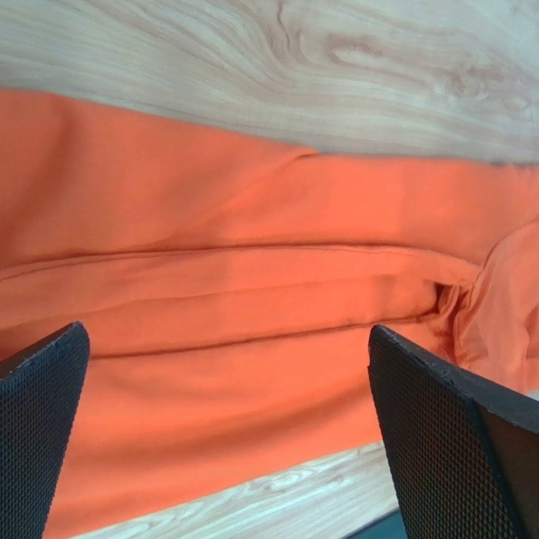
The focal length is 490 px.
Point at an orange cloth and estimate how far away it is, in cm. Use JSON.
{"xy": [51, 210], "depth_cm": 21.3}
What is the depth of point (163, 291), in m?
0.25
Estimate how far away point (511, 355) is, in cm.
46.0
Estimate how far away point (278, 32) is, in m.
0.27
